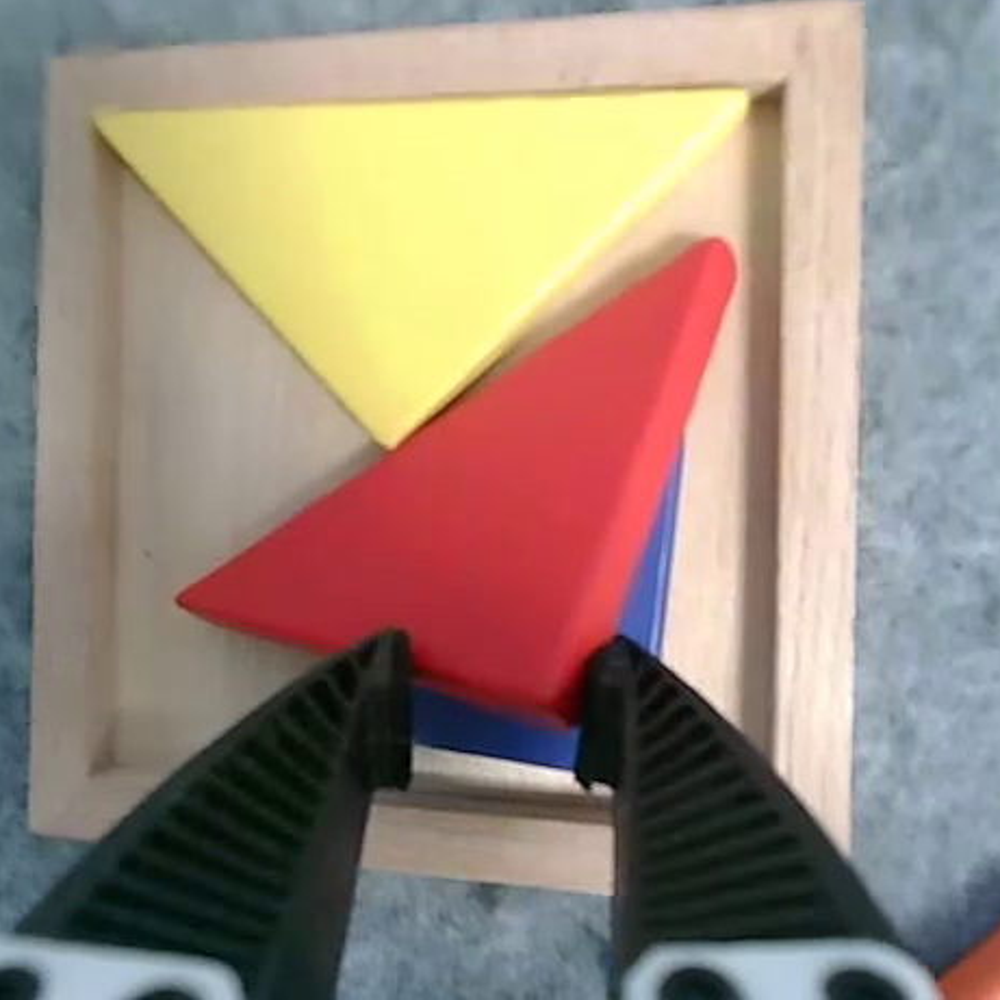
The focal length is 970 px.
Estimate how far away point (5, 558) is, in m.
0.16
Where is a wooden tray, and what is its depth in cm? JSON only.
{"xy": [189, 434], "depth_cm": 15.4}
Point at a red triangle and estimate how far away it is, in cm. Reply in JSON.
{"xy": [489, 539], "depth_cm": 12.5}
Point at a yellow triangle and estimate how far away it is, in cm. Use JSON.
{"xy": [402, 231], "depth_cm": 14.3}
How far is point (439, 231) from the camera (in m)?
0.14
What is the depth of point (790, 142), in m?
0.14
